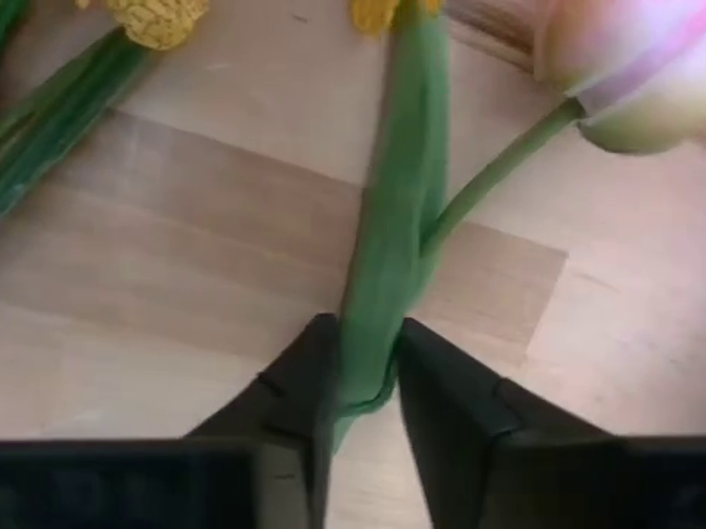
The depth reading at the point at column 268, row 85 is 4 inches.
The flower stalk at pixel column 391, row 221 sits 5 inches from the camera.
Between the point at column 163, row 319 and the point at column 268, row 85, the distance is 2 inches.
